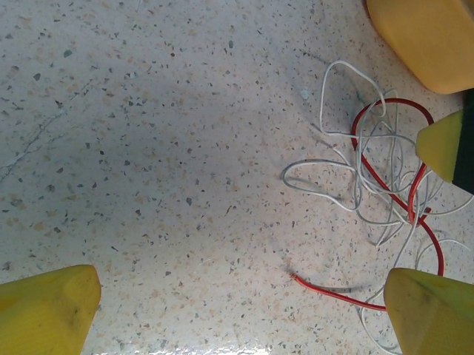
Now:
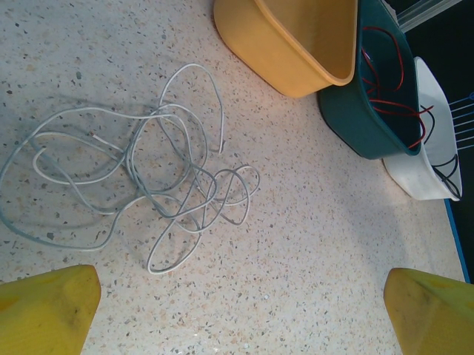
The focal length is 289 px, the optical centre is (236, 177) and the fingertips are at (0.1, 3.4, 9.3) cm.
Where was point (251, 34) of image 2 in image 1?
[414, 11]
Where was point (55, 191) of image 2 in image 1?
[197, 158]
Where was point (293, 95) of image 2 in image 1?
[439, 91]
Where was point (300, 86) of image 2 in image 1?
[455, 78]
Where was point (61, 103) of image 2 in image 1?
[212, 71]
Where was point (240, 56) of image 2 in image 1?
[388, 39]
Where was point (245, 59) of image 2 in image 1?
[393, 43]
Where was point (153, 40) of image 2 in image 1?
[302, 14]
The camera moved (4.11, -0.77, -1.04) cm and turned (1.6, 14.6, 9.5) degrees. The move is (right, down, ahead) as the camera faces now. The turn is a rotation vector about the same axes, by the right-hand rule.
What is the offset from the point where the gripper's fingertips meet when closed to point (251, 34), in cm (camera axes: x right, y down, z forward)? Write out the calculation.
Match in image 1: (414, 11)
Lens distortion: small
Without the rotation = (414, 11) rotated by (-1.6, -14.6, -9.5) degrees = (298, 19)
Parallax in x = 298 - 251 = 47 px
Pixels from centre = 298 - 236 = 62 px
Depth = (focal length × move right - pixels from centre × move ahead) / parallax = (289 × 4.11 - 62 × (-1.04)) / 47 = (1187.79 - (-64.48)) / 47 = 1252.27 / 47 = 26.6 cm
Right of the camera = (x - centre x) × depth / focal length = (251 - 236) × 26.6 / 289 = 1.4 cm
Down from the camera = (y - centre y) × depth / focal length = (34 - 177) × 26.6 / 289 = -13.2 cm
From the fingertips = (right, down, depth) - fingertips = (1.4, -13.2, 26.6) - (0.1, 3.4, 9.3) = (1.3, -16.6, 17.3) cm
Would the fingertips close on that exact spot? no
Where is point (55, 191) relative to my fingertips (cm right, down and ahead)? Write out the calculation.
Match in image 1: (197, 158)
Lens distortion: small
Without the rotation = (197, 158) rotated by (-1.6, -14.6, -9.5) degrees = (116, 179)
Parallax in x = 116 - 55 = 61 px
Pixels from centre = 116 - 236 = -120 px
Depth = (focal length × move right - pixels from centre × move ahead) / parallax = (289 × 4.11 - (-120) × (-1.04)) / 61 = (1187.79 - 124.8) / 61 = 1062.99 / 61 = 17.4 cm
Right of the camera ≈ -11.1 cm
Down from the camera ≈ 0.9 cm
From the fingertips = (right, down, depth) - fingertips = (-11.1, 0.9, 17.4) - (0.1, 3.4, 9.3) = (-11.2, -2.5, 8.1) cm
Would the fingertips close on that exact spot? no
